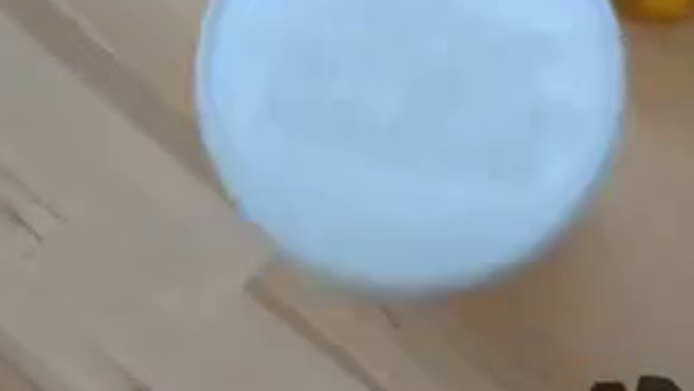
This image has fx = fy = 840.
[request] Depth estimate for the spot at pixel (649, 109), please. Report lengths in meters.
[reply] Approximately 0.148 m.
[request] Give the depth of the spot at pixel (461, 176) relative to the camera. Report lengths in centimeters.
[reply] Around 8.7 cm.
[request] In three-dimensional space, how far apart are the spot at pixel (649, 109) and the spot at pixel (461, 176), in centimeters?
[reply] I'd say 7.6 cm.
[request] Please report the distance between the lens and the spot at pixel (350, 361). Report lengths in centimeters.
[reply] 30.4 cm, roughly.
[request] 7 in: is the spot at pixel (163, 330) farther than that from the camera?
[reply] yep
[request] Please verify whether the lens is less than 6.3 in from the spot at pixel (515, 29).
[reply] yep
